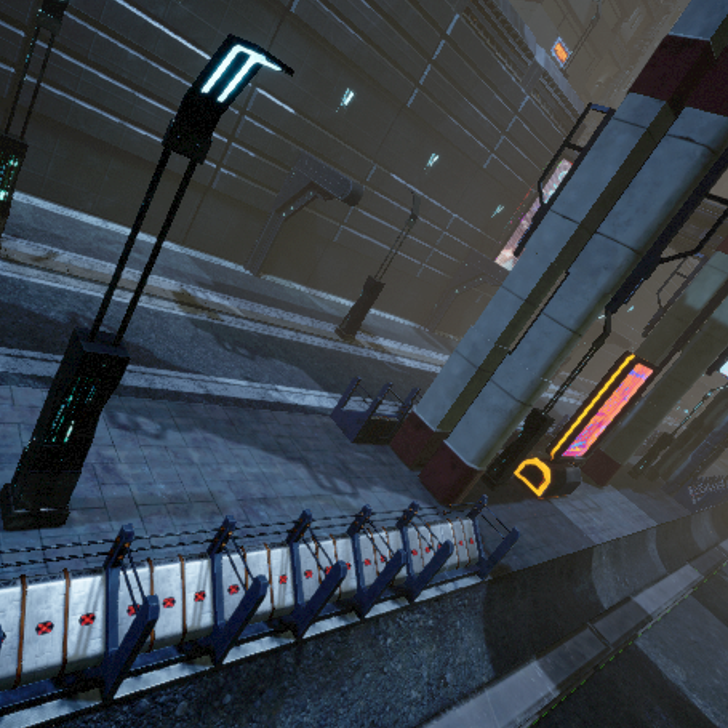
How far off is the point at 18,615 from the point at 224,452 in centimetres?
477

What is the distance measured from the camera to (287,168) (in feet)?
62.1

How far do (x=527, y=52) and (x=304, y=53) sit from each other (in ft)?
37.2

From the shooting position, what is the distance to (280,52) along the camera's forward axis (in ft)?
53.9

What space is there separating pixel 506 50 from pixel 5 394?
22991 mm

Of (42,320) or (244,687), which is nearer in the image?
(244,687)

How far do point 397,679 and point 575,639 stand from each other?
188 inches

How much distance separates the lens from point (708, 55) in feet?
31.3

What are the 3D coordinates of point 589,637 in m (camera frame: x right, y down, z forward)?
(4.73, 5.77, 11.09)

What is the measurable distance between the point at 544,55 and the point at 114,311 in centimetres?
2290

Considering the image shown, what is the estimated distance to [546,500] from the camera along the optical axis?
15685mm

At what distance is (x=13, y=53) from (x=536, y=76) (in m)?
20.8

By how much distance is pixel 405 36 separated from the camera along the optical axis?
18514 mm

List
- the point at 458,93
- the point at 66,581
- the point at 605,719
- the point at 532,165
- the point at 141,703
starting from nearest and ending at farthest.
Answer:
1. the point at 66,581
2. the point at 141,703
3. the point at 605,719
4. the point at 458,93
5. the point at 532,165

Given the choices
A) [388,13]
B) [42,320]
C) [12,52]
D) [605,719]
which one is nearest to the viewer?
[42,320]

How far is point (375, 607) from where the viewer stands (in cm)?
778

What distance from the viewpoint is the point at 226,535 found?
5829mm

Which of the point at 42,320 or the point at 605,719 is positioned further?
the point at 605,719

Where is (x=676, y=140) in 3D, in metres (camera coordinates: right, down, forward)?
(5.64, -4.07, 9.50)

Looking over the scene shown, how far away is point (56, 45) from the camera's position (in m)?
13.1

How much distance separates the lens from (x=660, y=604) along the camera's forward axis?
47.6 feet

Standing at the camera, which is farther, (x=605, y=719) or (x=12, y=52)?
(x=12, y=52)

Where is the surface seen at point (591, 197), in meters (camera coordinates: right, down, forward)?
(4.50, -3.32, 10.38)
